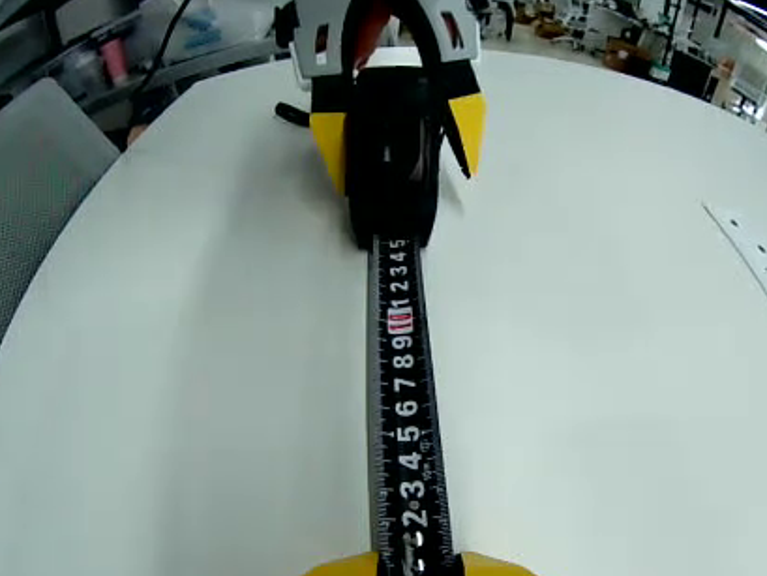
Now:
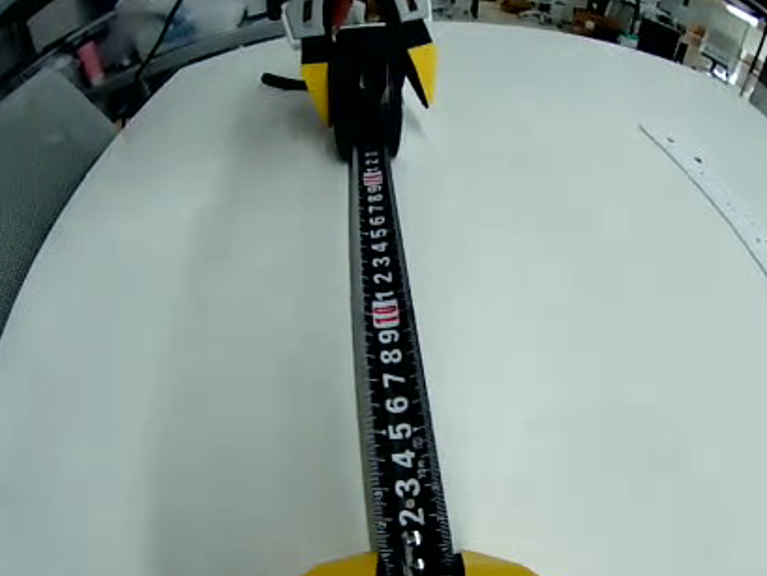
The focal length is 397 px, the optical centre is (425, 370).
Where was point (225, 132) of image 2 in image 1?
[227, 176]
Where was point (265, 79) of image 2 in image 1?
[279, 111]
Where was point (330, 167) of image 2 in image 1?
[347, 245]
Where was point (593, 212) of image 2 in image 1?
[655, 328]
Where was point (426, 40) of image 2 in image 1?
[473, 89]
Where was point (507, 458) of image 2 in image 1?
out of view
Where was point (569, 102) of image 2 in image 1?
[622, 160]
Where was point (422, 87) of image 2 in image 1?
[465, 152]
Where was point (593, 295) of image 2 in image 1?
[649, 453]
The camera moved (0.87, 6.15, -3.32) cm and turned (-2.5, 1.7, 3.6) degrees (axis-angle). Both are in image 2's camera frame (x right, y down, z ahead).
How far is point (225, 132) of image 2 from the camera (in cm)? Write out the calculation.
Same point in image 1: (227, 176)
Lens distortion: too large to triangulate
Depth by eye ~ 27.2 cm
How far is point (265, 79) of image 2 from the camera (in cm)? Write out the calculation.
Same point in image 1: (279, 111)
Lens distortion: too large to triangulate
Depth by eye ~ 32.2 cm
